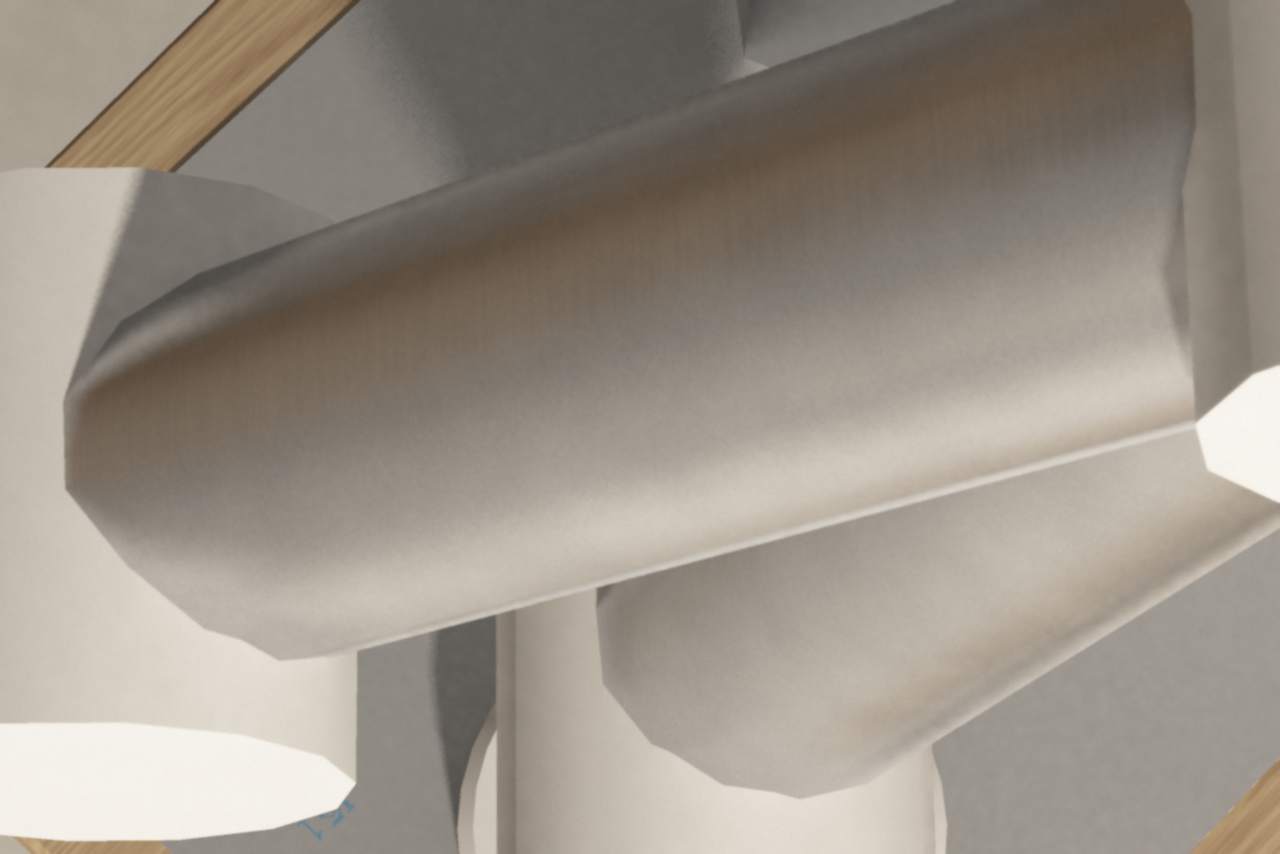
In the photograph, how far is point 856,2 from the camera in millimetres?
1027

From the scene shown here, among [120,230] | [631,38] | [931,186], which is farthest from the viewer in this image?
[631,38]

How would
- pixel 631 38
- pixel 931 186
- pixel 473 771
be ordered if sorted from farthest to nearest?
pixel 631 38, pixel 473 771, pixel 931 186

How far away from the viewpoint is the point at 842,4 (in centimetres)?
103.2

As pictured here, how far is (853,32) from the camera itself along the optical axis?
3.428 feet

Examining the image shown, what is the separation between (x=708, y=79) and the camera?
1.086 meters

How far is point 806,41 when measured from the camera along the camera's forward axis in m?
1.062

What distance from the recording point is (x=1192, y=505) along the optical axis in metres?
0.621

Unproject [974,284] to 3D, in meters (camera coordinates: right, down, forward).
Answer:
(0.047, -0.020, 0.566)

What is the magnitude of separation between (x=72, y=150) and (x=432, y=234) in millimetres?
459

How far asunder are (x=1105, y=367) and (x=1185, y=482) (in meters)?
0.054

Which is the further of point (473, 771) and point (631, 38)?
point (631, 38)

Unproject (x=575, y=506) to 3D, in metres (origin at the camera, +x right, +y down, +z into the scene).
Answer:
(-0.010, 0.012, 0.624)

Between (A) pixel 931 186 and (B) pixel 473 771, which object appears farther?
(B) pixel 473 771

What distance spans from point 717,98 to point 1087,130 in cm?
8.1

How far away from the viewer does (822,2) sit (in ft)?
3.396

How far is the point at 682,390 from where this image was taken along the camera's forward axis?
0.600 meters

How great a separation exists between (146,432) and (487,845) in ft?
1.095

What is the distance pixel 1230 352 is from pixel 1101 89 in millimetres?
49

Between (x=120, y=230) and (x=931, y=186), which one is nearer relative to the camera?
(x=931, y=186)

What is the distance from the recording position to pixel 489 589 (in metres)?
0.652

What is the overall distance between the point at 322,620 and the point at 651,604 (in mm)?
129

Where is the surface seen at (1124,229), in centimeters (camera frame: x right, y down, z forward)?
(6.6, -2.7, 55.0)
